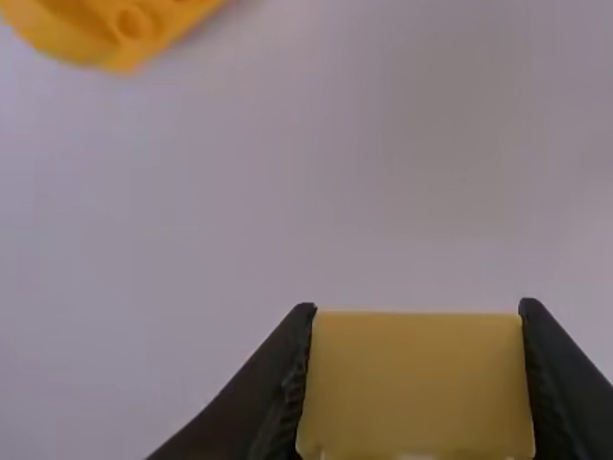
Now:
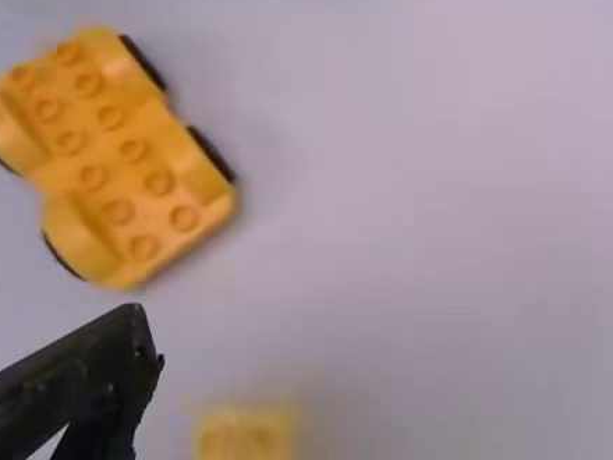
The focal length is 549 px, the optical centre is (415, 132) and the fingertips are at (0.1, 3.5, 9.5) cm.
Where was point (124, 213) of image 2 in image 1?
out of view
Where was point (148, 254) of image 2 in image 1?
[149, 32]
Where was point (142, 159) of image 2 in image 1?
out of view
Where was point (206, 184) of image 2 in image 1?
out of view
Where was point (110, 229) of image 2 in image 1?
out of view
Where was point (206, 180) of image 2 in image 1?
out of view
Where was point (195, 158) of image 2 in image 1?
out of view
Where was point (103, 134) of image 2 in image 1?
out of view
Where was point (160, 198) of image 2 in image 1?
out of view
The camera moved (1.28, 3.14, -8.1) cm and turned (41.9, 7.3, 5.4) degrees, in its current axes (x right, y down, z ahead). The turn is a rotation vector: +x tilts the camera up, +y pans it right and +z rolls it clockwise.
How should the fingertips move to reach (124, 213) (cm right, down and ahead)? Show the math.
Same point in image 1: out of view, so can't triangulate
Depth by eye ~ 18.4 cm
Right of the camera ~ -9.9 cm
Down from the camera ~ 2.8 cm
Offset = (right, down, depth) - fingertips = (-9.9, 2.8, 18.4) - (0.1, 3.5, 9.5) = (-10.0, -0.7, 8.9) cm
Between the fingers? no
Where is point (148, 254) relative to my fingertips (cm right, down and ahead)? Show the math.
Same point in image 1: (149, 32)
Lens distortion: small
Without the rotation = (149, 32) rotated by (-41.9, -7.3, -5.4) degrees = (6, 521)
Shift in y = 521 - 254 = 267 px
Pixels from centre = 521 - 132 = 389 px
Depth = (focal length * move down - pixels from centre * move ahead) / shift = (549 * 3.14 - 389 * (-8.1)) / 267 = (1723.86 - (-3150.9)) / 267 = 4874.76 / 267 = 18.3 cm
Right of the camera ~ -9.0 cm
Down from the camera ~ 4.1 cm
Offset = (right, down, depth) - fingertips = (-9.0, 4.1, 18.3) - (0.1, 3.5, 9.5) = (-9.1, 0.6, 8.8) cm
Between the fingers? no
